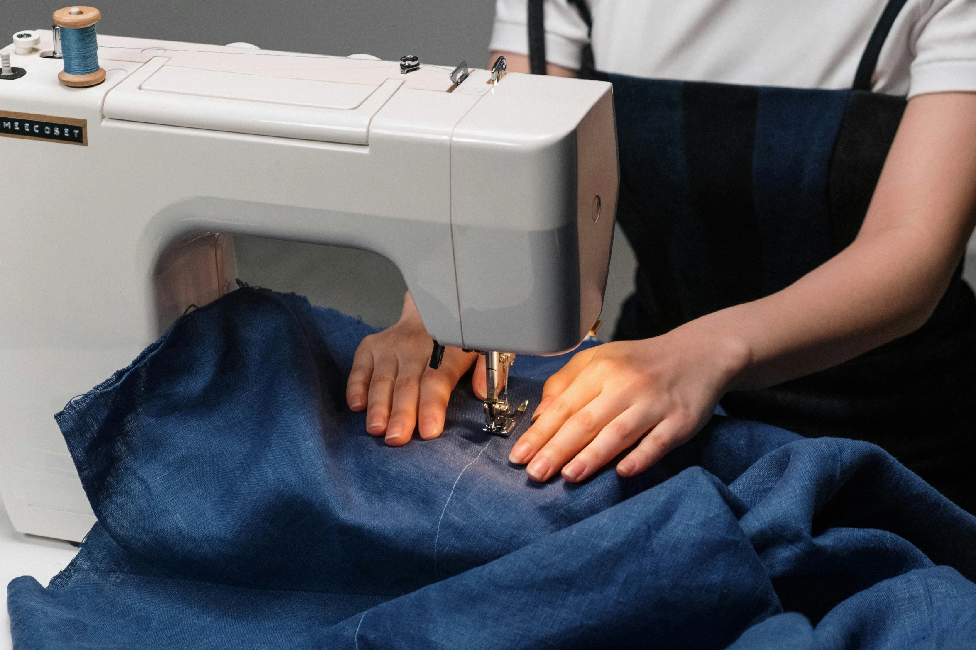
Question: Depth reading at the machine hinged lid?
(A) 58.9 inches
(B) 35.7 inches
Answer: B

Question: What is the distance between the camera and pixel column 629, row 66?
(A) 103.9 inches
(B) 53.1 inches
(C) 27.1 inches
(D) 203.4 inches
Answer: B

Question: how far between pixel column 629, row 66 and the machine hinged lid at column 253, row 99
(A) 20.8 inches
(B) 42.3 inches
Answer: A

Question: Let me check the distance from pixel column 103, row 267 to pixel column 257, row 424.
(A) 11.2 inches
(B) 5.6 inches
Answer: B

